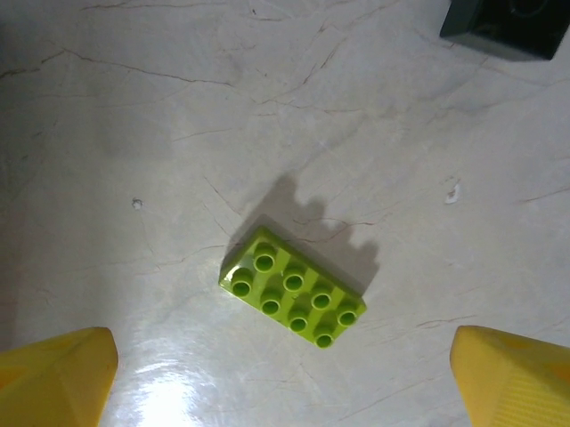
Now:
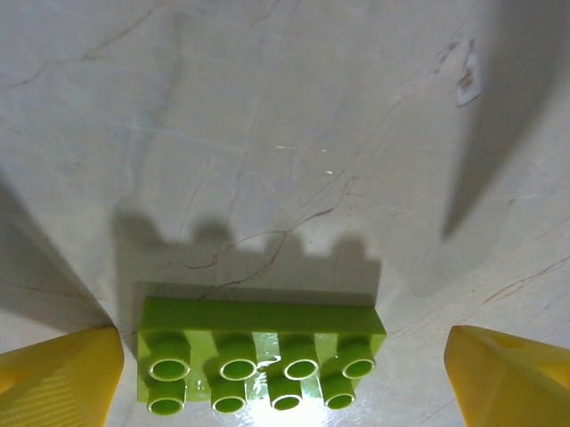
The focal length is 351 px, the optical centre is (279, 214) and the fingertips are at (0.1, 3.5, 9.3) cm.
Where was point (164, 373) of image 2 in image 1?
[259, 265]
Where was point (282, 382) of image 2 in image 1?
[302, 310]
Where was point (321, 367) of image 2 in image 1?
[325, 312]
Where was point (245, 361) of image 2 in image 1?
[300, 278]
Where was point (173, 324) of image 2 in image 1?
[274, 243]
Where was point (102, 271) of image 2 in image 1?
[254, 200]
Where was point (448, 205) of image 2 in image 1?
[423, 251]
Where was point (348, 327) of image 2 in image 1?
[350, 294]
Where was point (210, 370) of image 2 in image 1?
[269, 283]
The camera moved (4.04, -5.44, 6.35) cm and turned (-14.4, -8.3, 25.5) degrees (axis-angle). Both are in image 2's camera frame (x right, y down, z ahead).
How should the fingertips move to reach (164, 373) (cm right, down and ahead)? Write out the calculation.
Match in image 1: (259, 265)
Lens distortion: small
Corrected for the turn = (259, 265) rotated by (14.4, 8.3, -25.5) degrees = (313, 171)
Parallax in y = 171 - 373 = -202 px
Pixels from centre = 171 - 214 = -43 px
Depth = (focal length · move down - pixels from centre · move ahead) / parallax = (351 · (-5.44) - (-43) · 6.35) / (-202) = (-1909.44 - (-273.05)) / (-202) = -1636.39 / (-202) = 8.1 cm
Right of the camera = (x - centre x) · depth / focal length = (164 - 279) · 8.1 / 351 = -2.7 cm
Down from the camera = (y - centre y) · depth / focal length = (373 - 214) · 8.1 / 351 = 3.7 cm
From the fingertips = (right, down, depth) - fingertips = (-2.7, 3.7, 8.1) - (0.1, 3.5, 9.3) = (-2.8, 0.2, -1.2) cm
Would the fingertips close on that exact spot? maybe
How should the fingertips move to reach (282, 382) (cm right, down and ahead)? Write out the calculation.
Match in image 1: (302, 310)
Lens distortion: small
Corrected for the turn = (302, 310) rotated by (14.4, 8.3, -25.5) degrees = (371, 193)
Parallax in y = 193 - 382 = -189 px
Pixels from centre = 193 - 214 = -21 px
Depth = (focal length · move down - pixels from centre · move ahead) / parallax = (351 · (-5.44) - (-21) · 6.35) / (-189) = (-1909.44 - (-133.35)) / (-189) = -1776.09 / (-189) = 9.4 cm
Right of the camera = (x - centre x) · depth / focal length = (282 - 279) · 9.4 / 351 = 0.1 cm
Down from the camera = (y - centre y) · depth / focal length = (382 - 214) · 9.4 / 351 = 4.5 cm
From the fingertips = (right, down, depth) - fingertips = (0.1, 4.5, 9.4) - (0.1, 3.5, 9.3) = (0.0, 1.0, 0.1) cm
Would the fingertips close on that exact spot? yes
